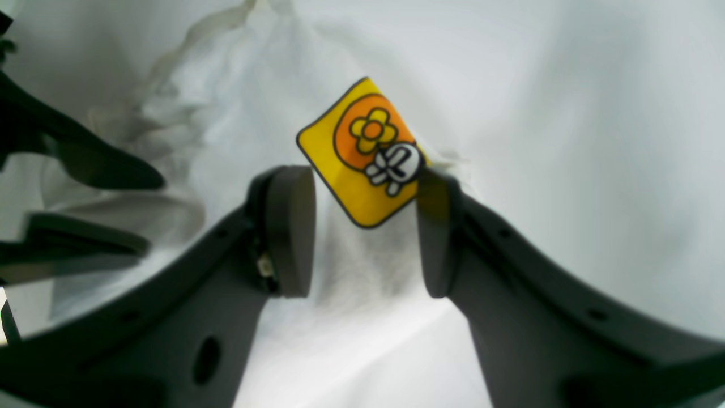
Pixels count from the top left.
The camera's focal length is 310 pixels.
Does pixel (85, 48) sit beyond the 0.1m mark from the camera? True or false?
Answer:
True.
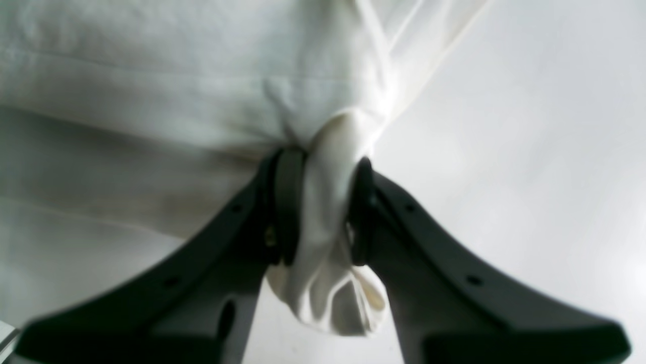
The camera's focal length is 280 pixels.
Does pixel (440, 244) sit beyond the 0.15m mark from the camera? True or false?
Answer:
False.
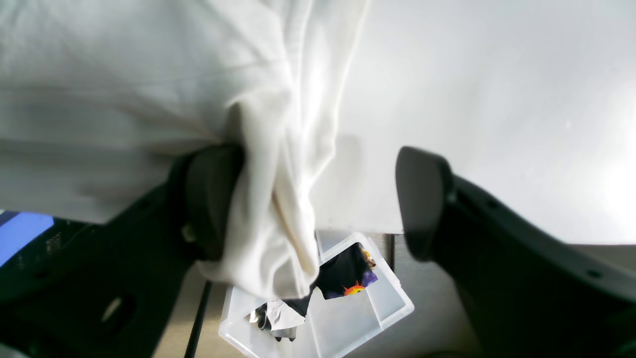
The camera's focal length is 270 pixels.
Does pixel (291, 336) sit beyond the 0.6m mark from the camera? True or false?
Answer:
True.
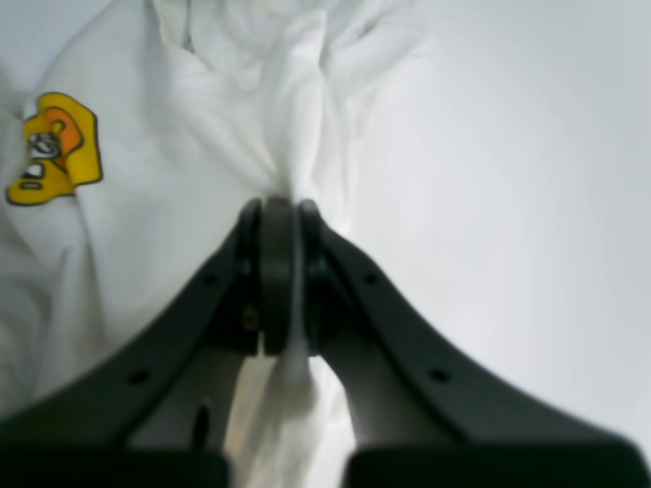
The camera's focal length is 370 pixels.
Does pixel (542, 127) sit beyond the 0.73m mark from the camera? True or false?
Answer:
False.
